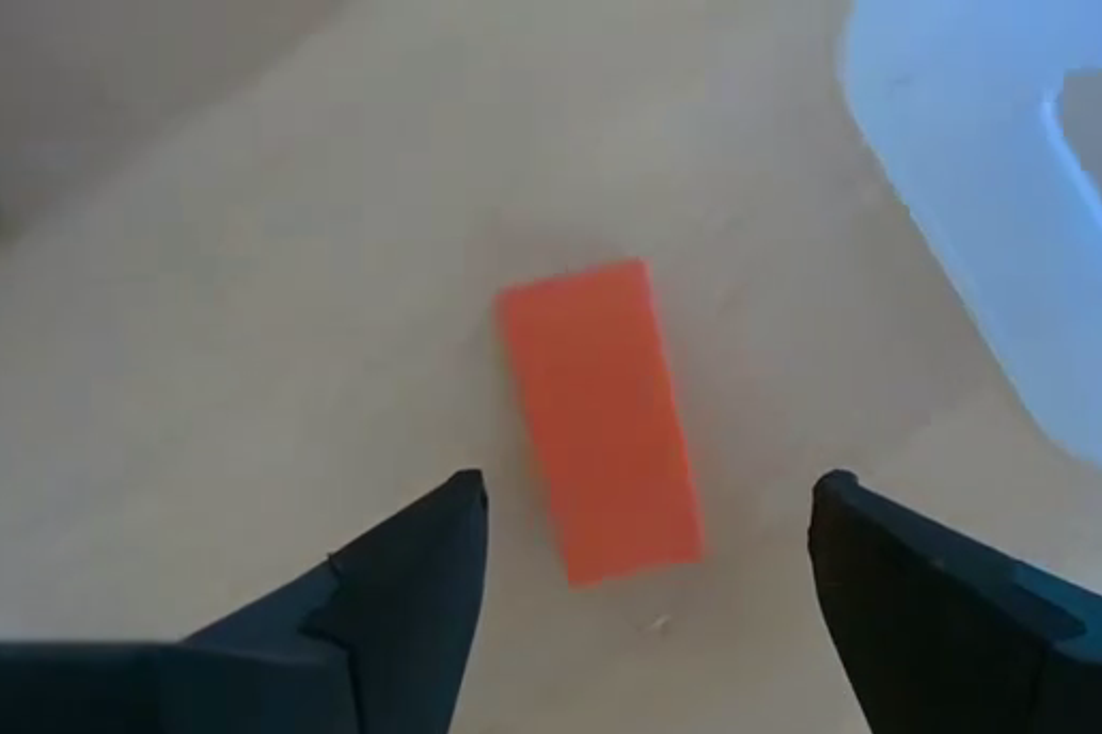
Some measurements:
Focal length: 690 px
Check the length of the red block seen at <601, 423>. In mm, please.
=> roughly 62 mm
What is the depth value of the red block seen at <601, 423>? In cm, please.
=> roughly 13.8 cm
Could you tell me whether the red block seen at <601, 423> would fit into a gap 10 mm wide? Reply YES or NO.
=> NO
